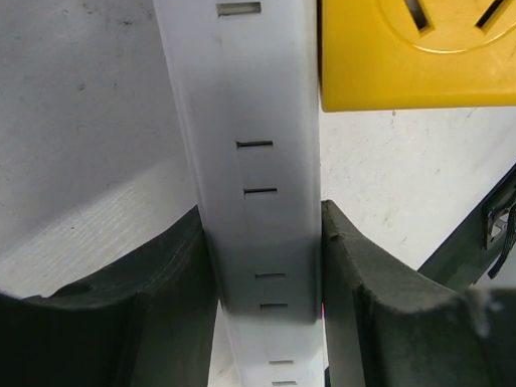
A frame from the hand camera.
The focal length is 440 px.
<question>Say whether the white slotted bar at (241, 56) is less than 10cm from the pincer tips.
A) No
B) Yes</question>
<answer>B) Yes</answer>
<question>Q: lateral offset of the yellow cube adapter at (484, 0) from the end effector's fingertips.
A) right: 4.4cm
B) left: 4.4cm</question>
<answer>A) right: 4.4cm</answer>
